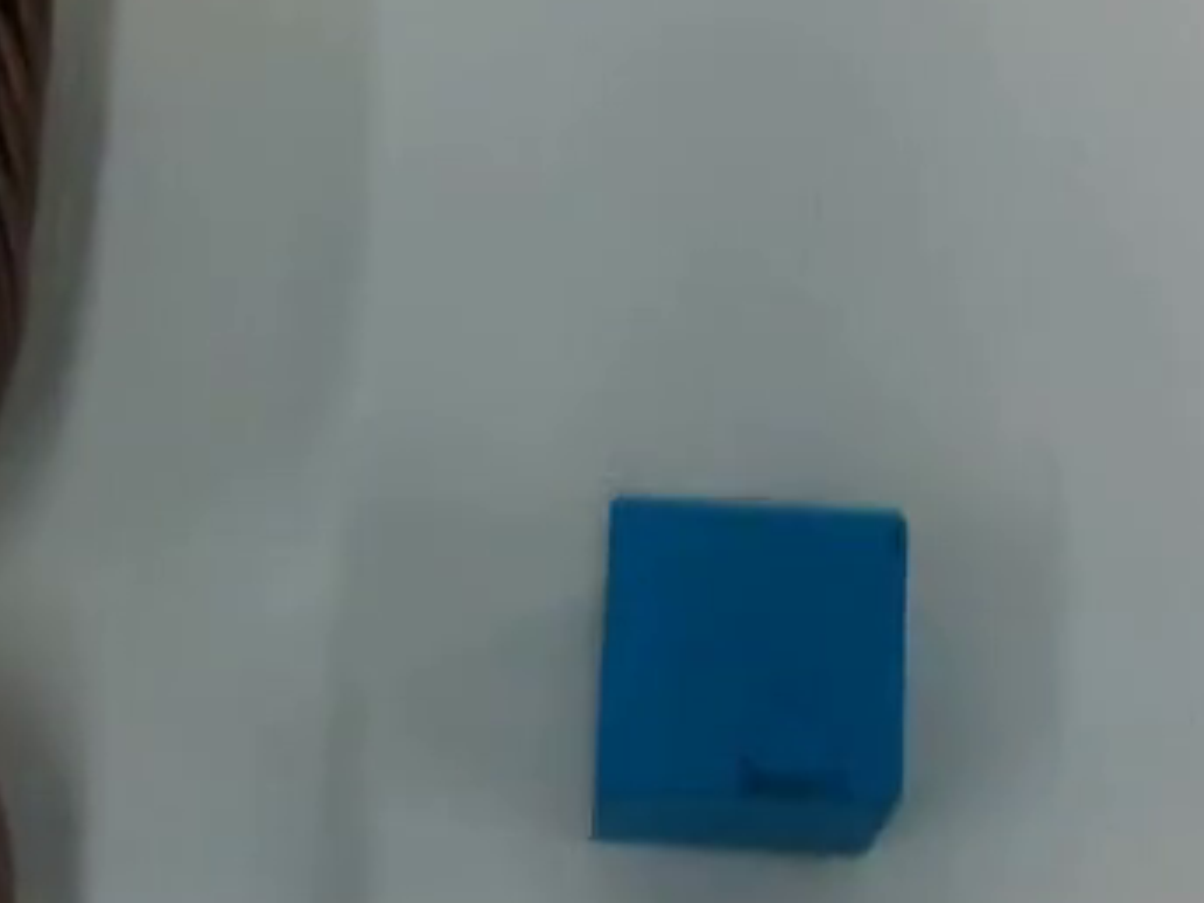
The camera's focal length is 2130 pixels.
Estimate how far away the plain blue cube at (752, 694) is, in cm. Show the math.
True span ~ 6.1 cm
Opposite edges: (744, 850), (762, 507)
Apparent span = sqrt((762 - 744)**2 + (850 - 507)**2) = 343 px
Depth = focal length * true span / apparent span = 2130 * 6.1 / 343 = 37.9 cm
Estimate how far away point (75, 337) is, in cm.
41.5
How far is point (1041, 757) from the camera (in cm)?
38.9
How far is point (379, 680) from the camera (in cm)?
39.5
